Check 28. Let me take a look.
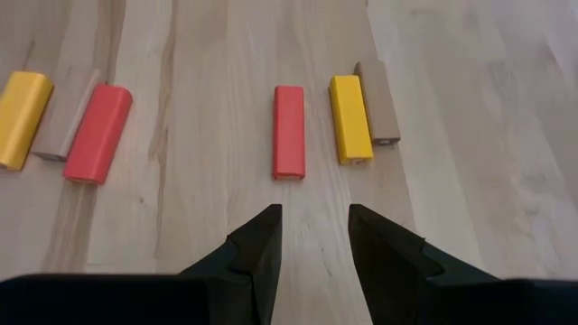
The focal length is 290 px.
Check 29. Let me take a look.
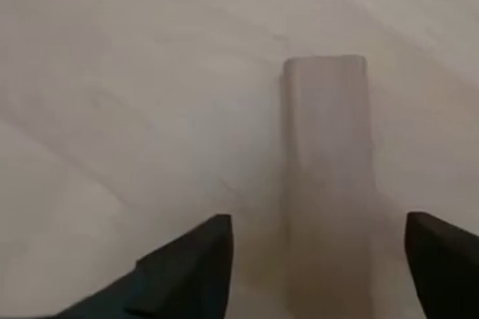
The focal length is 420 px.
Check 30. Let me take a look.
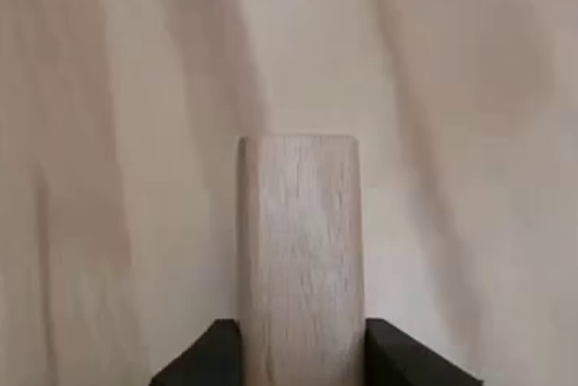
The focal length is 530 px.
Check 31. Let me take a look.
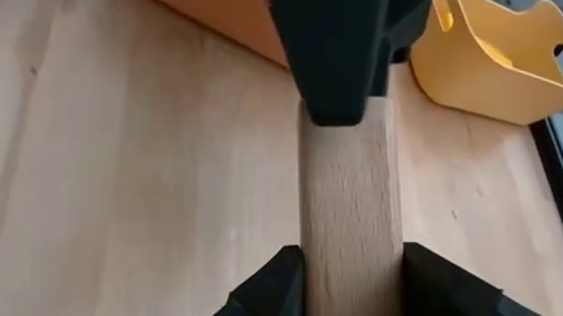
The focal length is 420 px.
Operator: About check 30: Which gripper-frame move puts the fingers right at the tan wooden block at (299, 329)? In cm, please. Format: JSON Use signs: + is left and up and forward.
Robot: {"left_cm": 0.2, "up_cm": 0.9, "forward_cm": -1.2}
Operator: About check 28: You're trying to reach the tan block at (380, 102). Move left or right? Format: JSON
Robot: {"answer": "right"}
